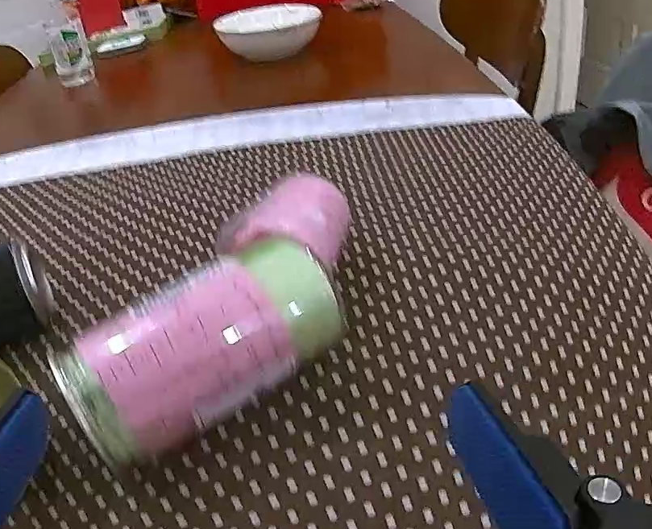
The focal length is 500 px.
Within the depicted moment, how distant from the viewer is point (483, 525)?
195mm

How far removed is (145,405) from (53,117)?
589 mm

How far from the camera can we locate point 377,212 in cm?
37.6

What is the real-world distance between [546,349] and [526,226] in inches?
4.60

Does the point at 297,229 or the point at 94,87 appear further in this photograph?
the point at 94,87

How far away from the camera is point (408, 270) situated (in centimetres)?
32.3

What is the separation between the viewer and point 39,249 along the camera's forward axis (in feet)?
1.217

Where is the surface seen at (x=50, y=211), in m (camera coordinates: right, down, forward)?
(-0.258, -0.050, 0.416)

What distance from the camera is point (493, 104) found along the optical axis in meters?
0.519

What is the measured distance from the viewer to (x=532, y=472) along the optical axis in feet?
0.267

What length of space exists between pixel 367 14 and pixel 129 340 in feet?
2.902

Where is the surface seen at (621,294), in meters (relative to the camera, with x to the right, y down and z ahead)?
(0.200, 0.021, 0.291)

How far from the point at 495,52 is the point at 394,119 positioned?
1.686ft

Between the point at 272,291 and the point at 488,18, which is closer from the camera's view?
the point at 272,291

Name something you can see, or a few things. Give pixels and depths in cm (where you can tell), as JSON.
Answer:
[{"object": "spray bottle", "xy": [67, 44], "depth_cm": 69.1}, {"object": "wooden table", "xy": [213, 76], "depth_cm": 65.9}, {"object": "brown dotted tablecloth", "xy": [409, 363], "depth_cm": 26.8}, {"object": "pink cup", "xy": [293, 213], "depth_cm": 28.3}, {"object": "white bowl", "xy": [267, 29]}]

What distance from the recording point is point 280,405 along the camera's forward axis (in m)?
0.253

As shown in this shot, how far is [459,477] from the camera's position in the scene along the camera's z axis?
215mm

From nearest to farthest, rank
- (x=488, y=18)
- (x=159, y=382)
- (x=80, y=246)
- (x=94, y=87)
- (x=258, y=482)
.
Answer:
1. (x=159, y=382)
2. (x=258, y=482)
3. (x=80, y=246)
4. (x=94, y=87)
5. (x=488, y=18)
